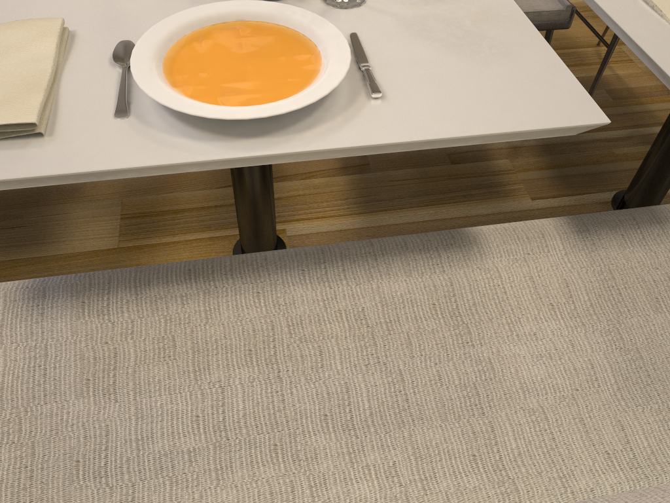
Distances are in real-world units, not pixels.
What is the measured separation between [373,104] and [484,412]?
0.48 meters

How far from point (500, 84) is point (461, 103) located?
8 cm

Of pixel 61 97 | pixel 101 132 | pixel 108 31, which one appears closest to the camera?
pixel 101 132

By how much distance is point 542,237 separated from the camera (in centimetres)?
100

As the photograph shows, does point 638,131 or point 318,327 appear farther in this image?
point 638,131

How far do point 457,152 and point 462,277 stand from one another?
1.07 metres

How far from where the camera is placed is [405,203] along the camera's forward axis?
1.77 meters

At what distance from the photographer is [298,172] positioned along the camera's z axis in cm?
185

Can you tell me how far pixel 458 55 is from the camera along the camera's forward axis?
93 centimetres

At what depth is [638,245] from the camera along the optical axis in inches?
39.6

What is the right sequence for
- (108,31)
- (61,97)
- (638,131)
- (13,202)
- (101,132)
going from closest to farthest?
(101,132)
(61,97)
(108,31)
(13,202)
(638,131)

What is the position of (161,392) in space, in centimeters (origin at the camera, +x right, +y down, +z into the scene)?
(-25, 24, 83)

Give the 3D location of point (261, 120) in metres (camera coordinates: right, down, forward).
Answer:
(-0.10, -0.15, 0.80)

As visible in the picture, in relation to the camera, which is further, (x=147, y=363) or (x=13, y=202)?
(x=13, y=202)

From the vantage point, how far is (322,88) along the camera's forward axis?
2.63 ft

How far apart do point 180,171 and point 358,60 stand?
1.09 ft

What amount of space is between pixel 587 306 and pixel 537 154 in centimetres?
111

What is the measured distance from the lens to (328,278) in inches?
36.7

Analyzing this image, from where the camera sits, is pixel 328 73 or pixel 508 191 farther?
pixel 508 191

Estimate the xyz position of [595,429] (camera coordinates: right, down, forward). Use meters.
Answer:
(0.38, 0.30, 0.85)

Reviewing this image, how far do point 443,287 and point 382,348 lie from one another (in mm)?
147

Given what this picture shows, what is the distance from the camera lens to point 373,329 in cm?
90

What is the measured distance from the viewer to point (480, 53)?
0.94m
